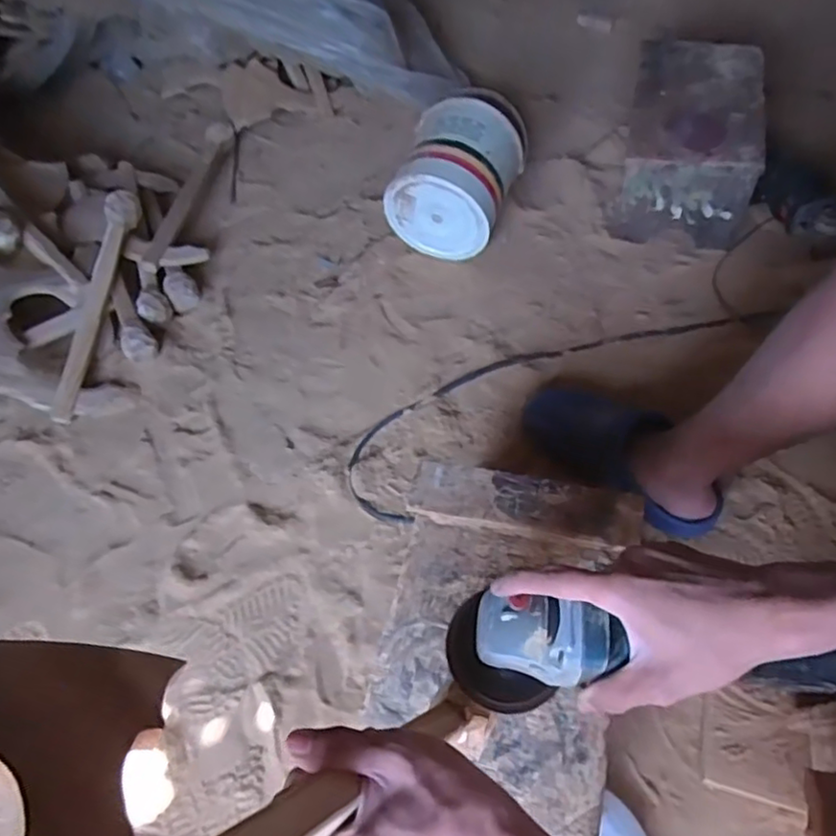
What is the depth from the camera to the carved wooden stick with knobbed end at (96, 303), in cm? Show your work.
Edge pixels: (126, 190), (66, 423)
Physical size parallel to the image plane ~ 37.8 cm
Apparent size = sqrt((126 - 66)**2 + (423 - 190)**2) = 241 px
Focal length ~ 630 px
Distance = focal length * physical size / apparent size = 630 * 37.8 / 241 = 98.8 cm
